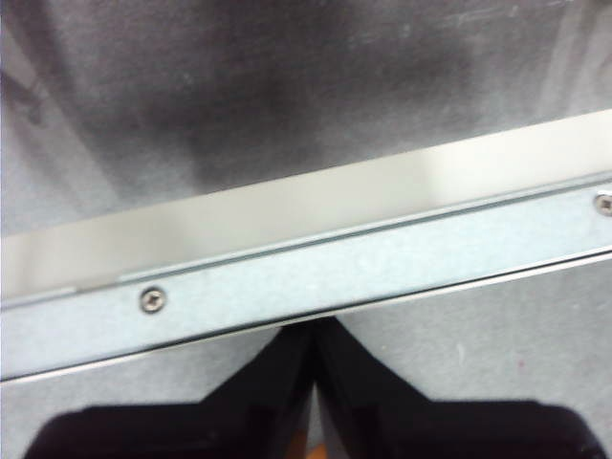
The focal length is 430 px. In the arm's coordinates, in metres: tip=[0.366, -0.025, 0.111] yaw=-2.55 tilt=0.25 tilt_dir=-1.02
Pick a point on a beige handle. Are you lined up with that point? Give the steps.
Beige handle: pixel (288, 205)
Spot straight below the gripper: (313, 264)
Offset right in the image ≈ -0.008 m
Offset up in the image ≈ 0.036 m
Image right, in the arm's axes = (cos(yaw), sin(yaw)) = (cos(-2.55), sin(-2.55)) = (-0.830, -0.558)
Image up, in the arm's axes = (-sin(yaw), cos(yaw)) = (0.558, -0.830)
Move = offset right * image right + offset up * image up = -0.008 * (-0.830, -0.558) + 0.036 * (0.558, -0.830) = (0.027, -0.025) m
New position = tip + move = (0.366, -0.025) + (0.027, -0.025) = (0.393, -0.050) m
Length of the move = sqrt(0.027^2 + (-0.025)^2) = 0.037 m
Lined up (within 0.02 m)? 0.037 >= 0.02, so no
